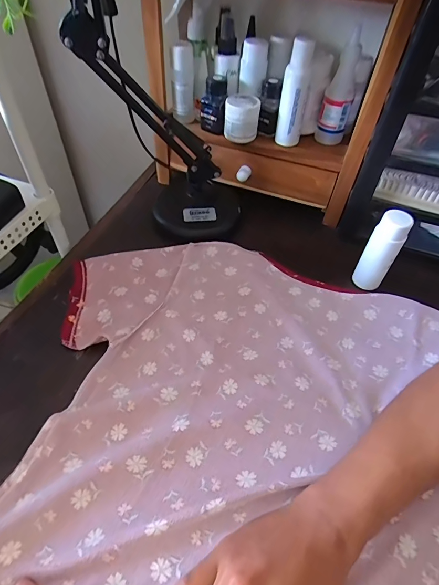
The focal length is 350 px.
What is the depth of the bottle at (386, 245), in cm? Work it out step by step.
Opposite edges: (404, 211), (359, 288)
Real span ≈ 11.8 cm
Span in the image = √((404 − 359)² + (288 − 211)²) = 89 px
Depth = focal length × real span / span in the image = 350 × 11.8 / 89 = 46.4 cm
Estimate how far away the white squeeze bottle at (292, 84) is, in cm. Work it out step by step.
Opposite edges: (304, 36), (285, 147)
Real span ≈ 15.3 cm
Span in the image = √((304 − 285)² + (147 − 36)²) = 113 px
Depth = focal length × real span / span in the image = 350 × 15.3 / 113 = 47.4 cm
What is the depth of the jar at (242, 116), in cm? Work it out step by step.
Opposite edges: (242, 94), (242, 144)
Real span ≈ 7.2 cm
Span in the image = 144 − 94 = 50 px
Depth = focal length × real span / span in the image = 350 × 7.2 / 50 = 50.4 cm
